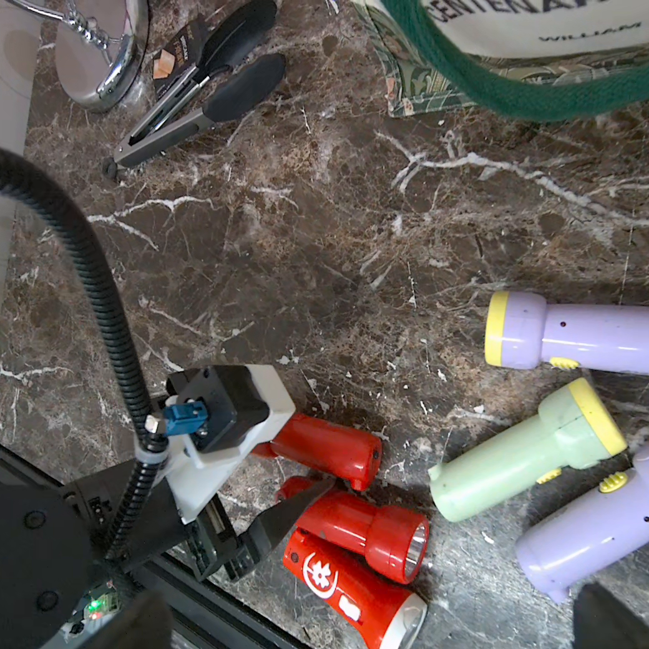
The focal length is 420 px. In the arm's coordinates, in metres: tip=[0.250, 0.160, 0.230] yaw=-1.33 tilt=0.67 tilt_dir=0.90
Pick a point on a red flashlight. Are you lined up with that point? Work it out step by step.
Red flashlight: at (379, 606)
Spot straight below the gripper: (500, 473)
Gap right in the picture ≈ -0.083 m
Gap up in the picture ≈ -0.093 m
Picture right, in the arm's axes = (cos(yaw), sin(yaw)) = (cos(-1.33), sin(-1.33)) = (0.238, -0.971)
Picture up, in the arm's axes = (-sin(yaw), cos(yaw)) = (0.971, 0.238)
Move = gap right × picture right + gap up × picture up = -0.083 × (0.238, -0.971) + (-0.093) × (0.971, 0.238) = (-0.110, 0.058) m
New position = tip + move = (0.250, 0.160) + (-0.110, 0.058) = (0.140, 0.218) m
Length of the move = √((-0.110)² + 0.058²) = 0.124 m
Lined up (within 0.02 m)? 0.124 ≥ 0.02, so no
